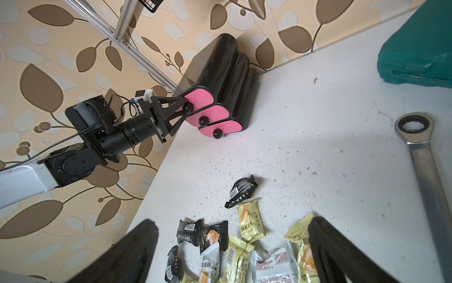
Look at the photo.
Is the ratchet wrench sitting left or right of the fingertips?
From what I can see, right.
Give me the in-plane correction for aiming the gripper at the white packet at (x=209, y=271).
That's 0.037 m left and 0.249 m down.
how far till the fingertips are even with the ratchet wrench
0.127 m forward.
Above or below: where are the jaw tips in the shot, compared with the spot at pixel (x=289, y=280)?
The jaw tips appear above the spot at pixel (x=289, y=280) in the shot.
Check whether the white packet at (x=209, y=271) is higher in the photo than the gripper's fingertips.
No.
